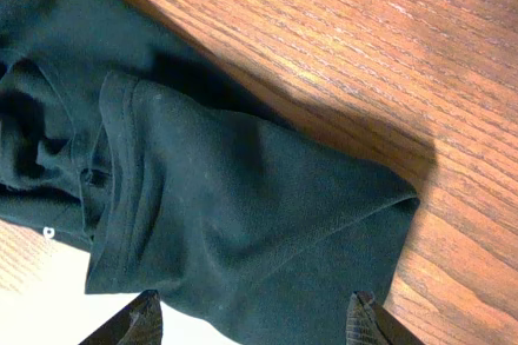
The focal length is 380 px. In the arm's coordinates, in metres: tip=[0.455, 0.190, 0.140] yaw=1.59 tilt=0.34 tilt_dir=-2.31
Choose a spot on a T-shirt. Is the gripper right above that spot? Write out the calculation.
T-shirt: at (74, 130)
Where the gripper would land: (308, 210)
Gap right in the picture ~ -0.150 m
Gap up in the picture ~ 0.037 m
Picture right, in the arm's axes = (cos(yaw), sin(yaw)) = (cos(1.59), sin(1.59)) = (-0.019, 1.000)
Picture up, in the arm's axes = (-sin(yaw), cos(yaw)) = (-1.000, -0.019)
Move = gap right * picture right + gap up * picture up = -0.150 * (-0.019, 1.000) + 0.037 * (-1.000, -0.019) = (-0.034, -0.151) m
New position = tip + move = (0.455, 0.190) + (-0.034, -0.151) = (0.421, 0.039) m
Length of the move = sqrt((-0.034)**2 + (-0.151)**2) = 0.155 m
Lined up (within 0.02 m)? 0.155 >= 0.02, so no
